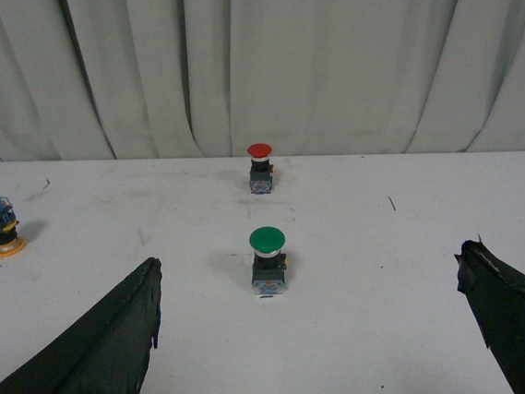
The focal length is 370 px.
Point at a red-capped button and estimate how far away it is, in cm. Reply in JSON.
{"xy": [258, 149], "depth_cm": 57.8}
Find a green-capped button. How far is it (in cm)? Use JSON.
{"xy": [267, 239], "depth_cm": 39.2}
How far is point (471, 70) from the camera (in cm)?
59.2
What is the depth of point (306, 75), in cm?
60.7
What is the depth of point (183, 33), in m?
0.578
